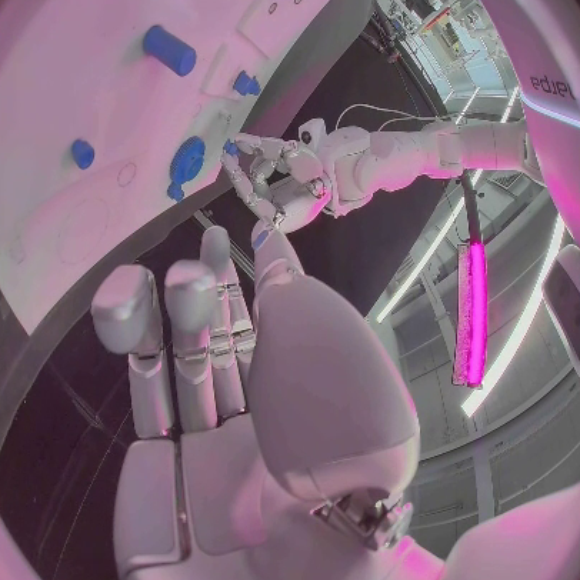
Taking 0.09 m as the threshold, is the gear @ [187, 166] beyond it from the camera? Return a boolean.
True
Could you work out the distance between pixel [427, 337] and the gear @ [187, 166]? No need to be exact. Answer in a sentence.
The segment joining pixel [427, 337] and the gear @ [187, 166] has a length of 3.0 m.
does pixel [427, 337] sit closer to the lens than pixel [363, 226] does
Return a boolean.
False
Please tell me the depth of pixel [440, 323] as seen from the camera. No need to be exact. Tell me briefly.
Pixel [440, 323] is at a depth of 2.1 m.
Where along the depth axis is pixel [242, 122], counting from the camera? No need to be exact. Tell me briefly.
Along the camera's viewing axis, pixel [242, 122] is 0.3 m out.
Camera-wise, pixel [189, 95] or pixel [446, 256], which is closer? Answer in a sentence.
The nearer to the camera, of pixel [189, 95] and pixel [446, 256], is pixel [189, 95].
